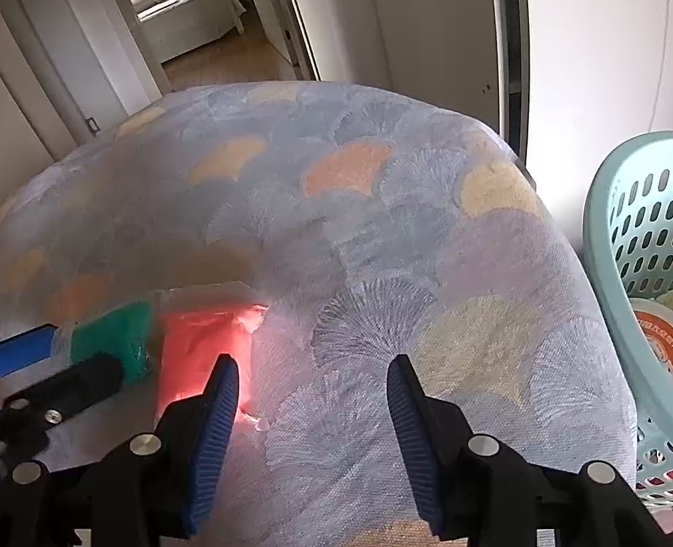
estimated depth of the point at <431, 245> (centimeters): 18.9
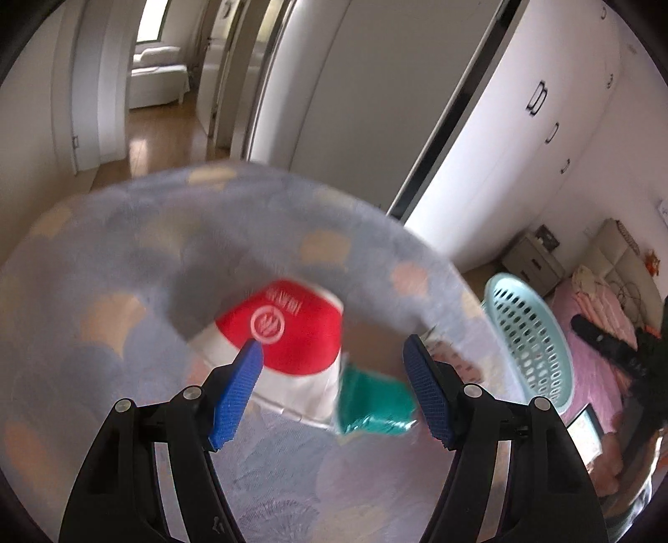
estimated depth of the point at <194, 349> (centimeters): 14.2
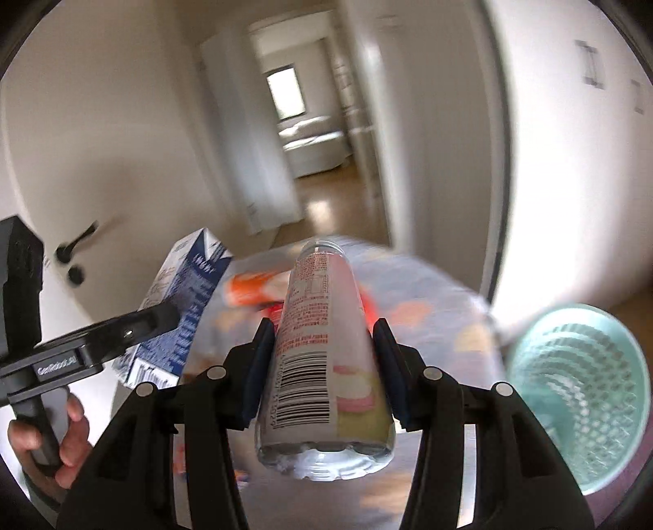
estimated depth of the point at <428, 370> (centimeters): 7.6
